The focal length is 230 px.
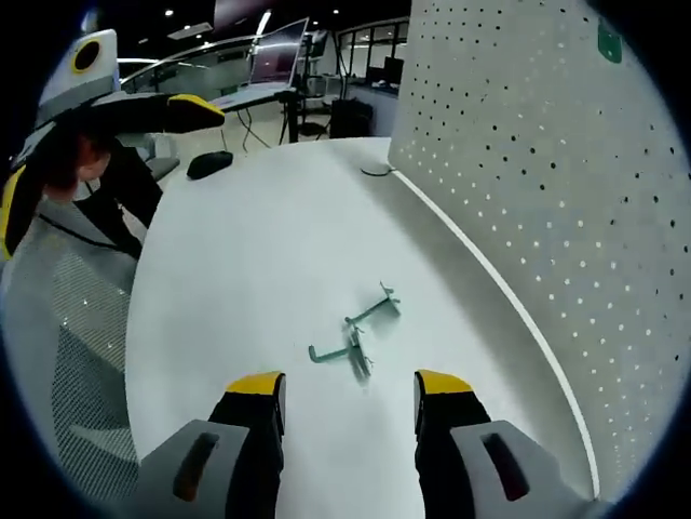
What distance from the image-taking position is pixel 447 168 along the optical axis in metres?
0.261

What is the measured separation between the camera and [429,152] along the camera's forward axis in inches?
11.13

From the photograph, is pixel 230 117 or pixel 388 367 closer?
pixel 388 367

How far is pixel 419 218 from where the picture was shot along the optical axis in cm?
29.6

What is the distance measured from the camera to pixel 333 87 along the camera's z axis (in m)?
3.751

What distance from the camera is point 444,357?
17.4 centimetres

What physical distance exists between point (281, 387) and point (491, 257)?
25.8 cm

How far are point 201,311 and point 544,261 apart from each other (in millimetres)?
338

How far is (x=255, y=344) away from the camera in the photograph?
16.9 centimetres

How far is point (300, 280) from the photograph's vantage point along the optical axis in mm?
215

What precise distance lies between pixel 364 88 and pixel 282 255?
2.586 m

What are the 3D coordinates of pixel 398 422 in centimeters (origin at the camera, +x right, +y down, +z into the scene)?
(3.7, 11.4, 13.8)

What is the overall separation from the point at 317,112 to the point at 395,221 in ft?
14.485

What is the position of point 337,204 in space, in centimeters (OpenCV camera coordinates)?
(-1.5, -8.5, 30.0)

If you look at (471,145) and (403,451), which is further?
(471,145)

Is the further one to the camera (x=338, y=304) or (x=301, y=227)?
(x=301, y=227)

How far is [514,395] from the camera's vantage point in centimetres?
14.6

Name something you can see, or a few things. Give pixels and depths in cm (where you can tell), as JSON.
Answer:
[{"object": "white perforated mounting plate", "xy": [540, 162]}, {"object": "black mouse", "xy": [208, 163], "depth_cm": 34.1}, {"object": "green metal hook assembly", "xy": [356, 335], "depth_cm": 16.6}, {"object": "grey mesh chair", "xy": [76, 324]}]
